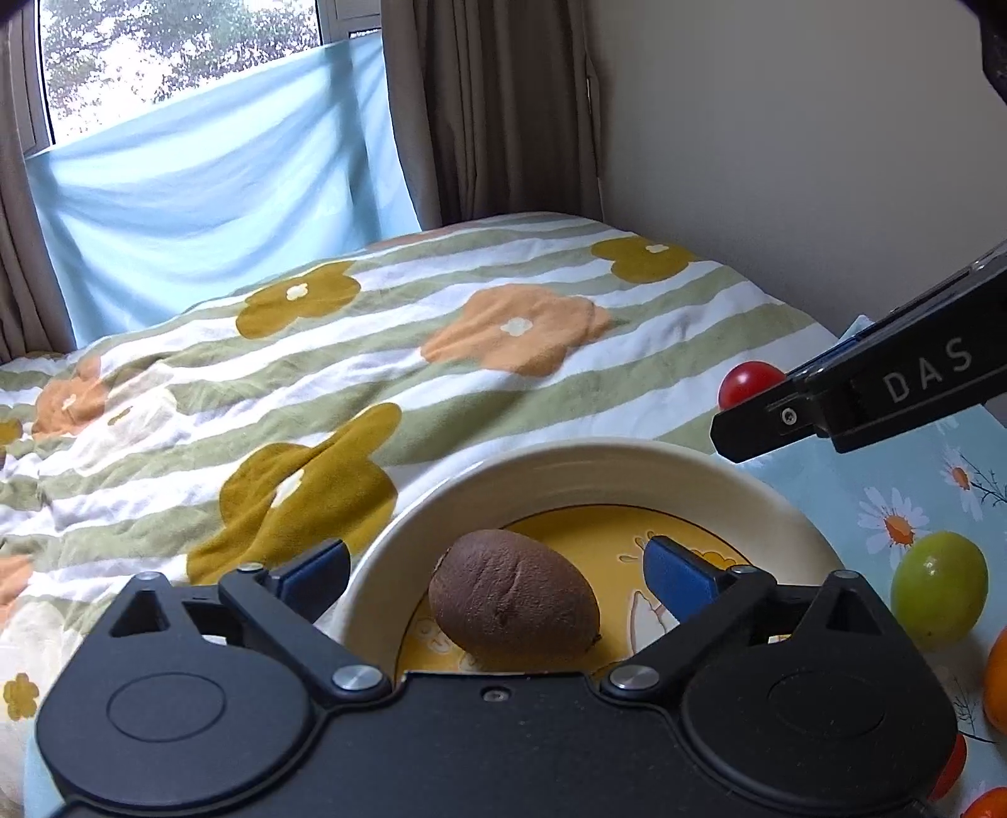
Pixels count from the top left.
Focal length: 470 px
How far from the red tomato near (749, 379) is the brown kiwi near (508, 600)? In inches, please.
It comes to 4.5 in.

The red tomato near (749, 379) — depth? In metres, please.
Roughly 0.149 m from the viewpoint.

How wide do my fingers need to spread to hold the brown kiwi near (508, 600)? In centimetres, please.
Close to 6.0 cm.

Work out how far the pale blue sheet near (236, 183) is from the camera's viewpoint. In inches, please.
About 40.3 in.

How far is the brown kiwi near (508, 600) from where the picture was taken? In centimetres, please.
It's 15.1 cm away.

